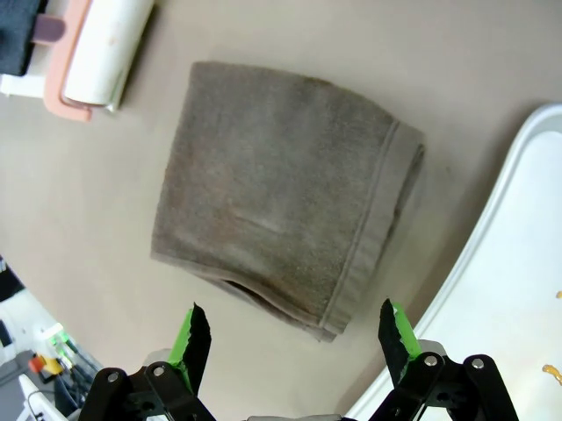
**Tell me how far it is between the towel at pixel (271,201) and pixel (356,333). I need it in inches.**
~4.6 inches

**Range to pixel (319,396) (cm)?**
~25.0 centimetres

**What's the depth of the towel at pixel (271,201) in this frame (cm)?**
~21.5 centimetres

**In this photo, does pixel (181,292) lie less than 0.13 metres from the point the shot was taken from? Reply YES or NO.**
NO

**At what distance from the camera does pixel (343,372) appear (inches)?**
~9.3 inches

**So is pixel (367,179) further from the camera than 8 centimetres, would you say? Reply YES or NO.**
YES

